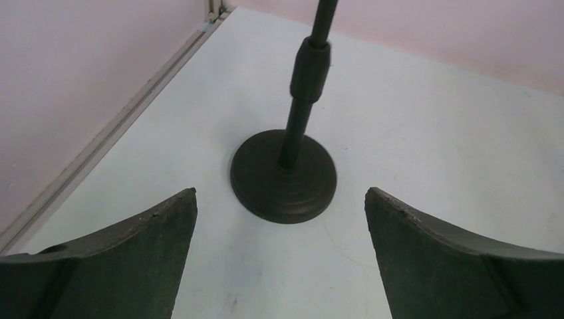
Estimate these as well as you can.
(1) Estimate the distance between the camera and point (x=408, y=124).
Options: 70.5 cm | 38.3 cm | 20.8 cm | 11.3 cm
Solution: 38.3 cm
(2) Would you say point (x=94, y=74) sits under 80 cm away from the camera?
Options: Yes | No
Solution: Yes
(3) Am I right that point (x=386, y=243) is closer to the camera than point (x=339, y=149), or not?
Options: Yes | No
Solution: Yes
(4) Pick the nearer of point (x=163, y=144) and point (x=333, y=129).
Options: point (x=163, y=144) | point (x=333, y=129)
Solution: point (x=163, y=144)
(5) Please report the distance between the lens and point (x=279, y=167).
Options: 28.5 cm | 19.7 cm
Solution: 28.5 cm
